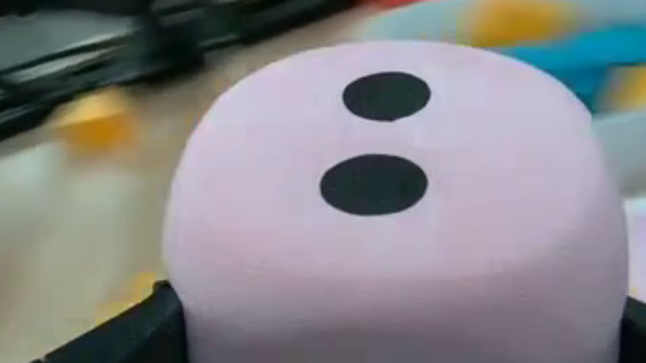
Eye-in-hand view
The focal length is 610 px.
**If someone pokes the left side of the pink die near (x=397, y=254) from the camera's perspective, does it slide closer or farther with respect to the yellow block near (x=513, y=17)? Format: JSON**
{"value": "closer"}

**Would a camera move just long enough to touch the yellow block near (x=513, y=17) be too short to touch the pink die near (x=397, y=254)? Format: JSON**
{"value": "no"}

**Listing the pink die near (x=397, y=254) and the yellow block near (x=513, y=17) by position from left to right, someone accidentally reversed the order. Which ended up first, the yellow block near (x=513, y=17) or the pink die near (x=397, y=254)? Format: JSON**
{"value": "the yellow block"}

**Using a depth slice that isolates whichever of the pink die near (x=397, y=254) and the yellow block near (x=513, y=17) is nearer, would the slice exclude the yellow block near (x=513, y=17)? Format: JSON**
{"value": "yes"}

